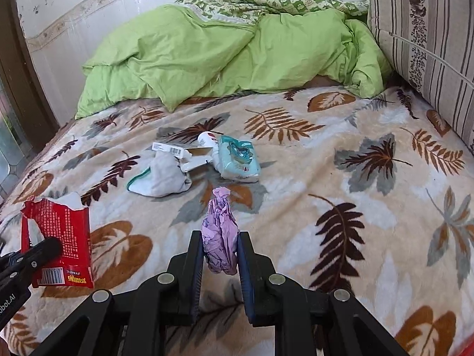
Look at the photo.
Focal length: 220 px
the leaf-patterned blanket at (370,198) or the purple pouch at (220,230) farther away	the leaf-patterned blanket
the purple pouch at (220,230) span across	2.0 centimeters
